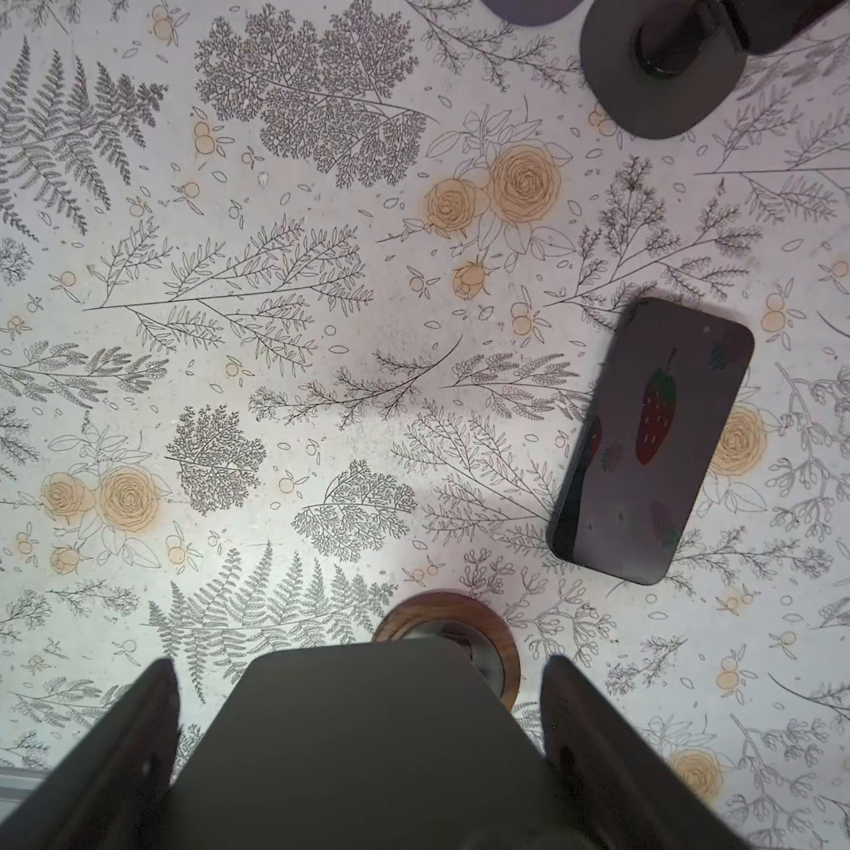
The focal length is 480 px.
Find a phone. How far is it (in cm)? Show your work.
Position in the image: (679, 353)
Edge pixels: (585, 417), (710, 463)
Apparent size = sqrt((710 - 585)**2 + (463 - 417)**2) = 133 px
Actual size ~ 7.2 cm
Distance = focal length * actual size / apparent size = 480 * 7.2 / 133 = 26.0 cm
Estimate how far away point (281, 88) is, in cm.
26.3
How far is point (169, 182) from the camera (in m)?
0.272
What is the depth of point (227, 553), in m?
0.297
